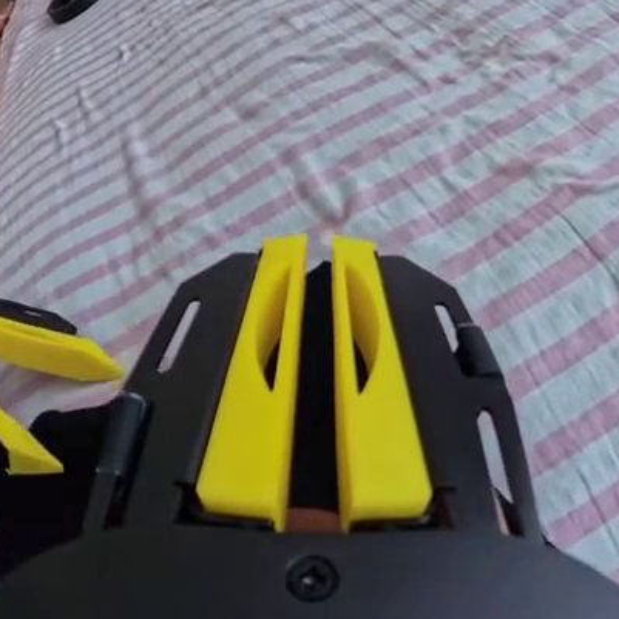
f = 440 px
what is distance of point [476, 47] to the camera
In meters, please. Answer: 0.385 meters from the camera.
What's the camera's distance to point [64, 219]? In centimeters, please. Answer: Somewhere near 53.3 centimeters.
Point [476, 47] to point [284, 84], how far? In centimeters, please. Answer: Best guess: 22.4 centimeters.
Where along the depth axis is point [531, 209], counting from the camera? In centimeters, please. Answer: 30.4 centimeters.
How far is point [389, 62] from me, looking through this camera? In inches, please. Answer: The depth is 16.5 inches.
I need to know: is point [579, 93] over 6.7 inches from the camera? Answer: yes
